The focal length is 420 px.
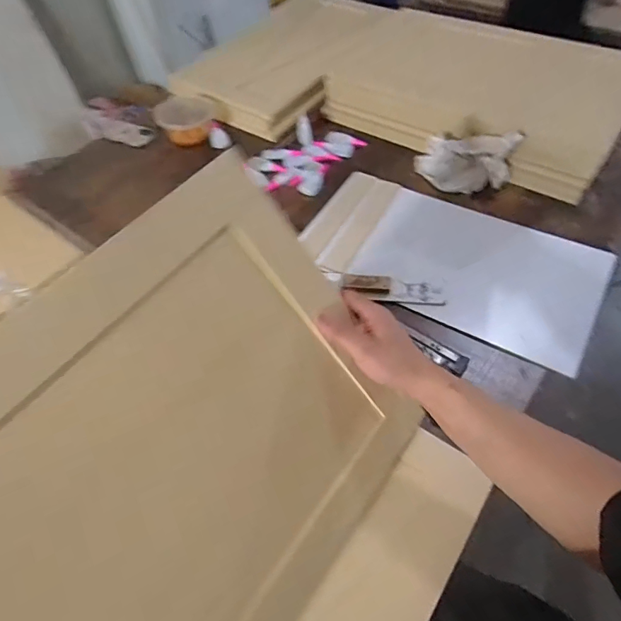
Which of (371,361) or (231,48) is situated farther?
(231,48)

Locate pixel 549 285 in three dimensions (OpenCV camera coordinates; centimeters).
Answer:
(40.6, -4.3, 71.6)

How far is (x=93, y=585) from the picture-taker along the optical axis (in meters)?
0.478

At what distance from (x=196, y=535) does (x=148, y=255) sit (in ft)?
1.296

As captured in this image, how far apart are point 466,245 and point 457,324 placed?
145 mm

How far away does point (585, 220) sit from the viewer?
0.907m

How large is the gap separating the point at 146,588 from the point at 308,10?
1.500 metres

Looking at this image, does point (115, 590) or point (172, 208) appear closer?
point (172, 208)

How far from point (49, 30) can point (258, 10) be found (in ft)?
3.431

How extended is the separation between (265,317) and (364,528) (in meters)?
0.273

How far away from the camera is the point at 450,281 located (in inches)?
30.58

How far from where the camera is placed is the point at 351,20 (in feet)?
4.082

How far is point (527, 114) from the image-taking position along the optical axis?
3.029 feet

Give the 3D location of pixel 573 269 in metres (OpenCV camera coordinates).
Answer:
(0.446, -0.070, 0.714)

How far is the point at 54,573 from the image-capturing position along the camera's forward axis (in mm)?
454

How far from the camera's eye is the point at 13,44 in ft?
6.625

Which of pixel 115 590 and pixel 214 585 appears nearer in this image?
pixel 115 590

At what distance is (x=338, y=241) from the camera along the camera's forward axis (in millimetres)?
890

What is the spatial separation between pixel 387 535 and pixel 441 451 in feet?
0.395

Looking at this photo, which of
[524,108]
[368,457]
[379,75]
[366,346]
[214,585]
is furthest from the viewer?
[379,75]

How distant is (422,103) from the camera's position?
1.161m

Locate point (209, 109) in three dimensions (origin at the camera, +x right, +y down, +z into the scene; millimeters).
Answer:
(-267, -529, 1107)

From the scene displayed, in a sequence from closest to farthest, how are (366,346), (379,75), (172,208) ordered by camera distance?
(172,208), (366,346), (379,75)
